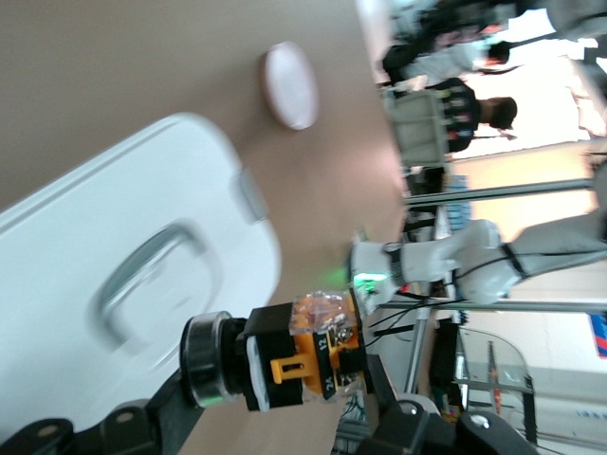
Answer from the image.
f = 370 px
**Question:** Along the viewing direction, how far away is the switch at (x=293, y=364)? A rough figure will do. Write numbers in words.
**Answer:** thirteen centimetres

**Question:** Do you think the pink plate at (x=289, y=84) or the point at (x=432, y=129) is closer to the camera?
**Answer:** the pink plate at (x=289, y=84)

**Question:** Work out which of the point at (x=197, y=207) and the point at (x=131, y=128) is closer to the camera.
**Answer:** the point at (x=197, y=207)

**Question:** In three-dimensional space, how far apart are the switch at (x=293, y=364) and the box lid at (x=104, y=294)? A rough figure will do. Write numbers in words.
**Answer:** twenty-two centimetres

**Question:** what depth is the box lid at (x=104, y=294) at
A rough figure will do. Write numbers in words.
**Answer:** twenty-eight centimetres

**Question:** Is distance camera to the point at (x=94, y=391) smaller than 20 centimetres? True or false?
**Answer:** false

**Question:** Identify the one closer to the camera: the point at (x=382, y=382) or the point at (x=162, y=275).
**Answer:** the point at (x=382, y=382)

